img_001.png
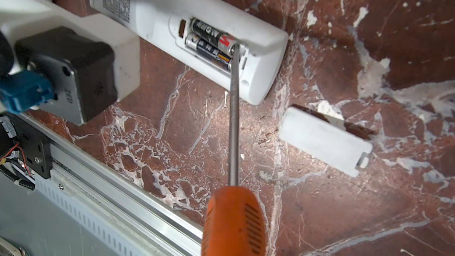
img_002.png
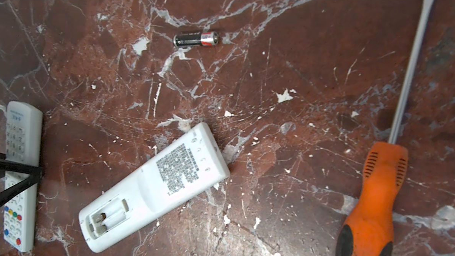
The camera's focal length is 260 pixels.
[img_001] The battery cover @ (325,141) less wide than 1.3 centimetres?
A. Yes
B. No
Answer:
B.
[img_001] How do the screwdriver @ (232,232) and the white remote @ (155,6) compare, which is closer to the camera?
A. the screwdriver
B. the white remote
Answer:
A.
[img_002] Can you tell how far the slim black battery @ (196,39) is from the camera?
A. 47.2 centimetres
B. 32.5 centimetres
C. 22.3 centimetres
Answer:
C.
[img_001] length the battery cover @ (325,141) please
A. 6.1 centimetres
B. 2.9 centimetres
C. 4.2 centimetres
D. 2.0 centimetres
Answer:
A.
